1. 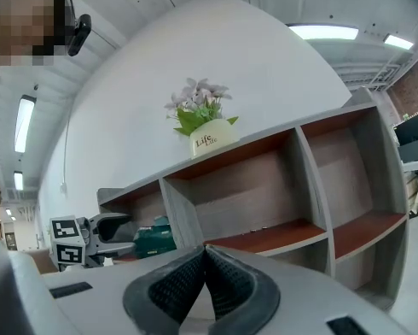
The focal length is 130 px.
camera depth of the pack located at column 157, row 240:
27.2 cm.
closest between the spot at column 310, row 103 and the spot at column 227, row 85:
The spot at column 310, row 103.
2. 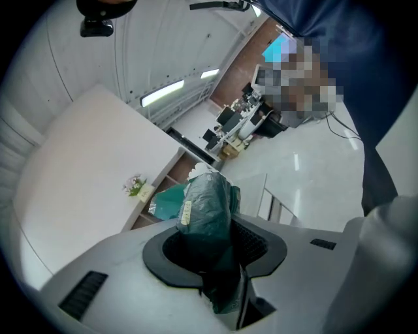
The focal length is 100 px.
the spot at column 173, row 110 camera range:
326.3 cm.
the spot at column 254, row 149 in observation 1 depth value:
28.9 cm.
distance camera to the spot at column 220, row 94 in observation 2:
424.6 cm.
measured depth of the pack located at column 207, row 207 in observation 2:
8.4 cm.
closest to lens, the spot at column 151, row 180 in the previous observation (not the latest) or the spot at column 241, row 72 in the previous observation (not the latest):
The spot at column 151, row 180 in the previous observation (not the latest).
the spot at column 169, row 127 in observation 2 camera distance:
350.2 cm.
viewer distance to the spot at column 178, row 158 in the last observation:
73.4 cm.
